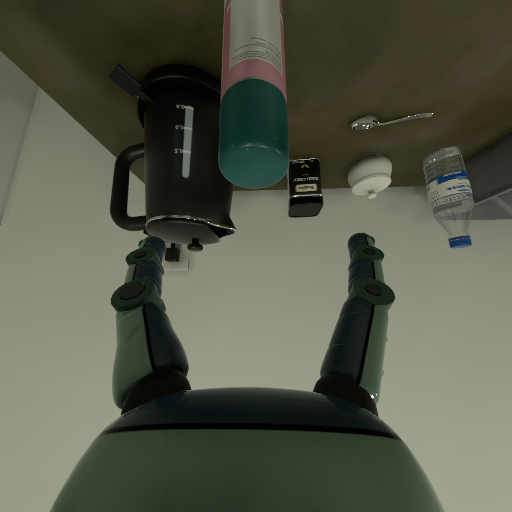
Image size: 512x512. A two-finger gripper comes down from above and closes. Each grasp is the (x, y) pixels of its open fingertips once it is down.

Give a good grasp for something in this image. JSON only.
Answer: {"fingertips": [[348, 189], [394, 176]]}

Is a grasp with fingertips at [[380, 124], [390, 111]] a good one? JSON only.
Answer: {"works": true}

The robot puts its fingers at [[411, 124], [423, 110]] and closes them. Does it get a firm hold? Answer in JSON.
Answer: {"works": false, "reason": "slips"}

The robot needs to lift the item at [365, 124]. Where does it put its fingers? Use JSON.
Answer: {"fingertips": [[369, 132], [387, 105]]}

